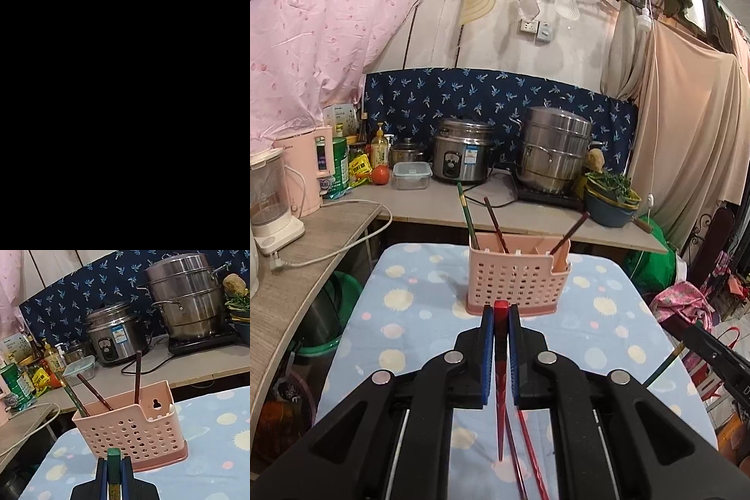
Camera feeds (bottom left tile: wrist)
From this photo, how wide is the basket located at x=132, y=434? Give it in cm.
approx. 18 cm

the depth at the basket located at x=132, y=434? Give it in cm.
approx. 41 cm

